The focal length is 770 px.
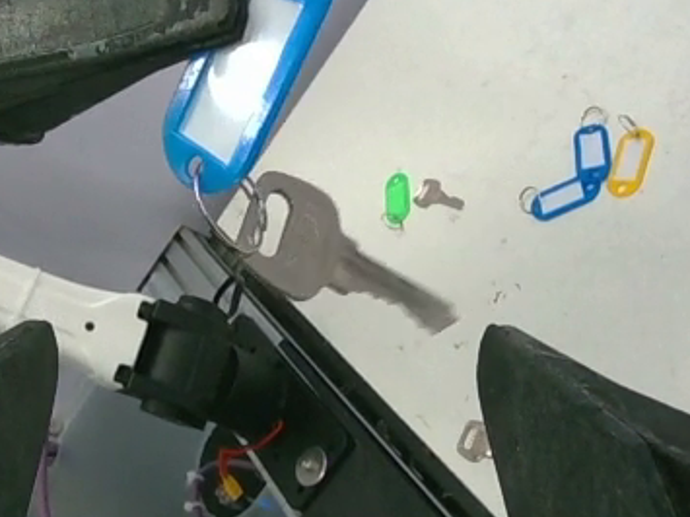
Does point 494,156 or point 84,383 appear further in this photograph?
point 84,383

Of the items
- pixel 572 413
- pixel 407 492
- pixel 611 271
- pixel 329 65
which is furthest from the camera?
pixel 329 65

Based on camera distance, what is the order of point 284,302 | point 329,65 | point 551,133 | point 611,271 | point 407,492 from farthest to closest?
point 329,65, point 284,302, point 551,133, point 407,492, point 611,271

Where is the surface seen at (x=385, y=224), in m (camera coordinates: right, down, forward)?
(0.033, -0.028, 0.639)

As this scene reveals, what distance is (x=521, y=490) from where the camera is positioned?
0.13 meters

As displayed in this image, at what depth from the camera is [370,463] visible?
54.4cm

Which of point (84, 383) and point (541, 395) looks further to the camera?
point (84, 383)

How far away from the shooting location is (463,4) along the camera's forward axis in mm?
691

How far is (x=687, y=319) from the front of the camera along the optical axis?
441 millimetres

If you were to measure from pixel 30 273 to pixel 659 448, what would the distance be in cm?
48.2

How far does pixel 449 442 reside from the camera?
511mm

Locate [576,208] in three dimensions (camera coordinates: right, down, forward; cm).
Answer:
(15.2, -3.3, 52.0)

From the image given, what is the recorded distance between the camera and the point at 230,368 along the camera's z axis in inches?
22.54

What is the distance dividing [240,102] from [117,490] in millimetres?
684

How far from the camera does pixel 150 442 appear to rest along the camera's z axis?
733 mm

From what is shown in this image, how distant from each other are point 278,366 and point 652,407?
20.86 inches

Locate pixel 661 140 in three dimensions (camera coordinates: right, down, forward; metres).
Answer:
(0.199, -0.074, 0.498)

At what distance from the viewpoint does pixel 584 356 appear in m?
0.47

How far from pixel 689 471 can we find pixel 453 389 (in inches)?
17.76

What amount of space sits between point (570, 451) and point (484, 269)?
44.9cm

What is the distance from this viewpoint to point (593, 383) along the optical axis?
0.11 m

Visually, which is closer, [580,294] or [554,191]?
[580,294]

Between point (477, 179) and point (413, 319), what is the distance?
0.12 meters
